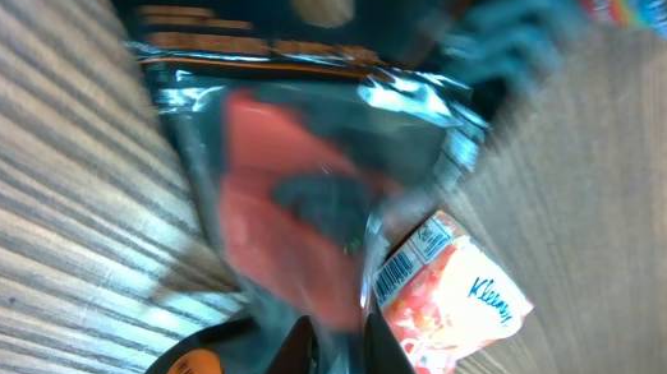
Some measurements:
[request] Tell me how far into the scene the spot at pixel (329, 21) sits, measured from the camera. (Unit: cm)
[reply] 10 centimeters
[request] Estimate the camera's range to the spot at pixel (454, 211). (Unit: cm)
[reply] 15 centimeters
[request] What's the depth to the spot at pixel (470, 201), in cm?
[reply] 15 centimeters
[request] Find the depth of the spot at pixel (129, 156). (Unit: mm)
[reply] 97 millimeters
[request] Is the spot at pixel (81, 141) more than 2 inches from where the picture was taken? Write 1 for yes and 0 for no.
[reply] 1
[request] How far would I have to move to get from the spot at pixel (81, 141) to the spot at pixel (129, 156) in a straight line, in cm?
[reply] 1 centimeter
